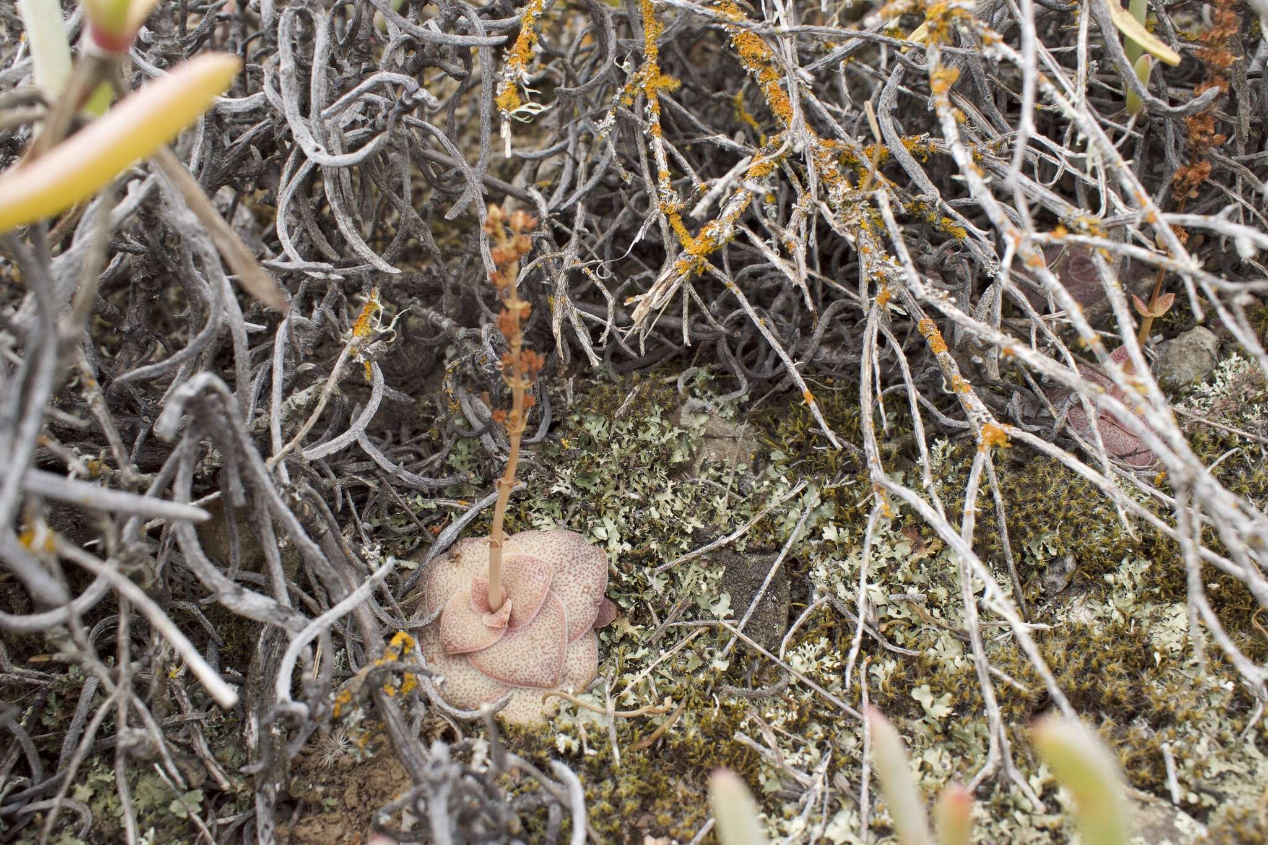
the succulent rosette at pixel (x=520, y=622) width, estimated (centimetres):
4.3
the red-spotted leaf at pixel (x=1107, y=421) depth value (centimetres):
28.2
